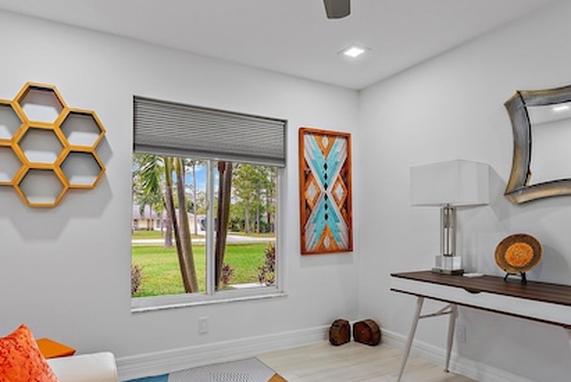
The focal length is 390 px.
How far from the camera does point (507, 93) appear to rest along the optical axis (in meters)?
2.90

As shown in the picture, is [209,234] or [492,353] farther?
[209,234]

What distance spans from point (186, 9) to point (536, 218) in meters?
2.66

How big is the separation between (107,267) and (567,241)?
120 inches

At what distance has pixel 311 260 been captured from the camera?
12.4 ft

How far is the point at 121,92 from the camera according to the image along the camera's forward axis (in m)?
2.93

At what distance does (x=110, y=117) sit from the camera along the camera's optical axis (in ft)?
9.41

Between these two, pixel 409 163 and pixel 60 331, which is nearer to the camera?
pixel 60 331

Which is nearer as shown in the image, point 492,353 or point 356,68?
point 492,353

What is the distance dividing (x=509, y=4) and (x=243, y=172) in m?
2.28

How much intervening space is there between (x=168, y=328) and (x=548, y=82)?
3.16 m

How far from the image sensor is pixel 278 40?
10.2 feet

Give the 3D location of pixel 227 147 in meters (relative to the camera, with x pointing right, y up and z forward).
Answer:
(-0.51, 0.36, 3.38)

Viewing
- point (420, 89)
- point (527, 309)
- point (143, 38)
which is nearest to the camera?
point (527, 309)

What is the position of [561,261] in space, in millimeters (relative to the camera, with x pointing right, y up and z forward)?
(1695, -447, 2508)

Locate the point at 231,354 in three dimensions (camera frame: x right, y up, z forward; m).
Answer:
(-0.46, -1.39, 3.21)

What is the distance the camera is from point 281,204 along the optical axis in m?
3.72

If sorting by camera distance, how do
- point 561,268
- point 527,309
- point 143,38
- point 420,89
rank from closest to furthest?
1. point 527,309
2. point 561,268
3. point 143,38
4. point 420,89

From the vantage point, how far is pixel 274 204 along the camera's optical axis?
12.4 feet

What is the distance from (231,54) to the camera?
332cm

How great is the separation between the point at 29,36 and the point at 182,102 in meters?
1.10

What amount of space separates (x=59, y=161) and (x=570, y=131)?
3.26m

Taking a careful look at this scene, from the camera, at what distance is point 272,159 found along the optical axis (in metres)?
3.64
